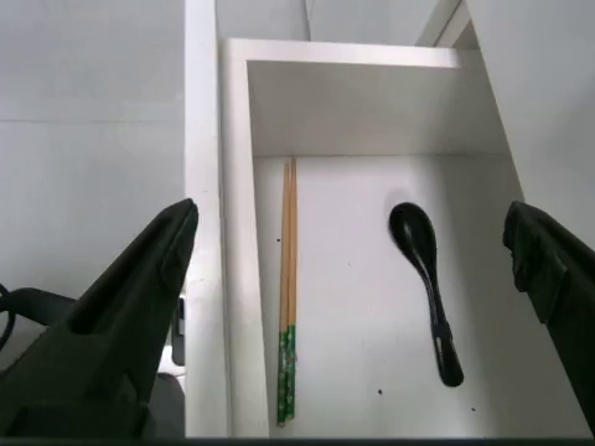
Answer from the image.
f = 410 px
Please tell me the depth of point column 167, row 86 as seen from the camera. Report lengths in centimetres. Roughly is fine.
Roughly 81 cm
From the camera, how far is point column 574, row 214? Report lengths in centimetres. Roughly is fine.
Roughly 18 cm
Does the gap between the lens and point column 122, row 280 exceed 5.1 cm?
Yes
Tell me how far into the scene point column 347, row 29 sits, measured from the camera. Report lengths in centimetres. Roughly is fine.
Roughly 57 cm
Work out how far point column 293, row 21 is from the camera's viewpoint. Report lengths in centimetres. Roughly is fine.
Roughly 78 cm
Of point column 205, row 48 and point column 402, row 58, which one is farther from the camera?
Point column 402, row 58
